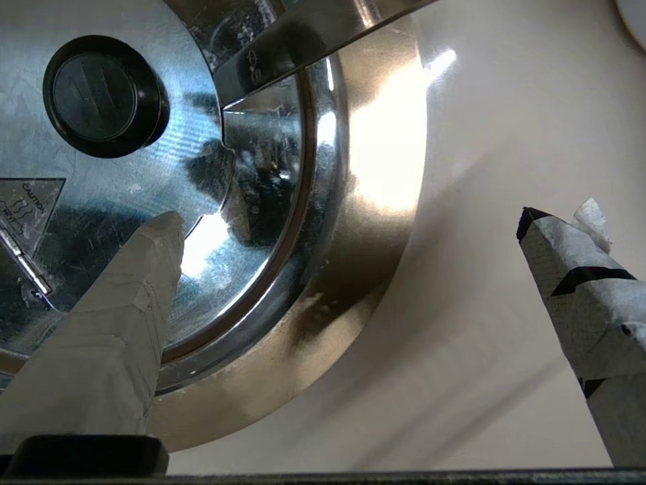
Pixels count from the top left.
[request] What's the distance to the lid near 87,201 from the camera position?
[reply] 0.188 m.
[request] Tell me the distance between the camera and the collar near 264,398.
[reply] 0.212 m.
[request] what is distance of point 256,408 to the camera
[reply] 0.213 m.
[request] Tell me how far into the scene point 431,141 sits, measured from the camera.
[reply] 0.198 m.
